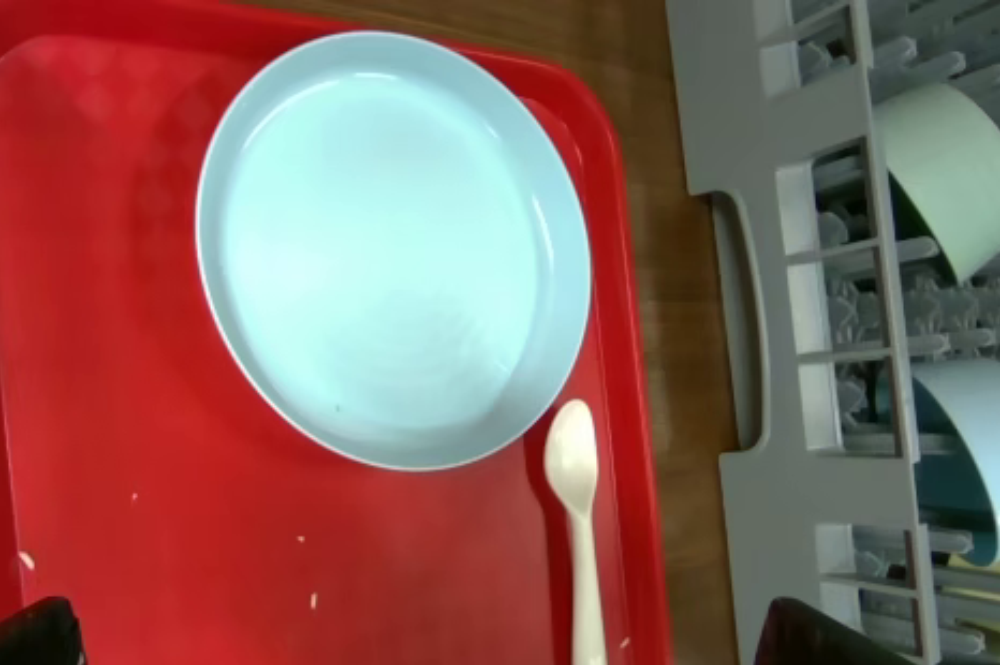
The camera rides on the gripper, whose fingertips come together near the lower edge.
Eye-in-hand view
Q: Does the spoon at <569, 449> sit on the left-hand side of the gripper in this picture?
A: no
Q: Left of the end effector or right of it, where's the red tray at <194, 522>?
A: left
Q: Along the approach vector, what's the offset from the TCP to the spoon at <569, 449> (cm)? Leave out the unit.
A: 22.1
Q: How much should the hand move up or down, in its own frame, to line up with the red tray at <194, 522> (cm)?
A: down 9.0
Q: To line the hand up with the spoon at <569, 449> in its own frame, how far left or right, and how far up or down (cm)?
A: right 7.0, down 10.4
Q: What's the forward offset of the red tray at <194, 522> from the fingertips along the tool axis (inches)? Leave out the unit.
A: 5.7
